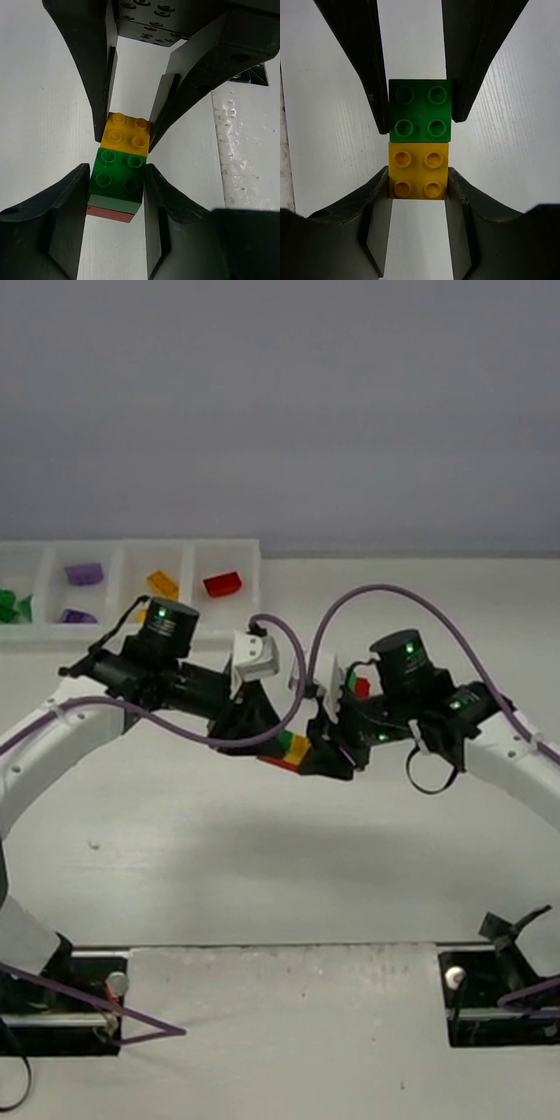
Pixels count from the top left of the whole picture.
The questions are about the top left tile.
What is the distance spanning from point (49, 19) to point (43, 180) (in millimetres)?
269

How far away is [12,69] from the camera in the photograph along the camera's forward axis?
1.088 ft

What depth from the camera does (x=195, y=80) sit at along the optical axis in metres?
0.113

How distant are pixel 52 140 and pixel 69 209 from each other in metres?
0.248

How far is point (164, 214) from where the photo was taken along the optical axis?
0.072 meters

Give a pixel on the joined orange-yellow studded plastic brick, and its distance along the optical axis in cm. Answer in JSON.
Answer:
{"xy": [126, 131], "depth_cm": 15.4}

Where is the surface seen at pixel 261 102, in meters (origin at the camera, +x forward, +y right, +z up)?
(0.446, 0.228, 0.071)

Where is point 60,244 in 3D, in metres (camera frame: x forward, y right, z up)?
(0.078, -0.028, -0.037)

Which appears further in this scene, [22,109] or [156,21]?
[22,109]

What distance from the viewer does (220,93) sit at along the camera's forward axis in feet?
1.400

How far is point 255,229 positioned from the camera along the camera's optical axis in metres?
0.033

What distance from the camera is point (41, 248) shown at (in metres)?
0.061

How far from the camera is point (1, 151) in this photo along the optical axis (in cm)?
29.4

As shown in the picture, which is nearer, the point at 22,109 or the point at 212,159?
the point at 22,109

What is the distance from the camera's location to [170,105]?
0.435ft

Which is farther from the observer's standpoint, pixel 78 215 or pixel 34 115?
pixel 34 115

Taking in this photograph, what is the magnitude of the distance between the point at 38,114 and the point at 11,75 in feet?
0.244

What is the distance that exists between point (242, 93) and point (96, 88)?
384 mm
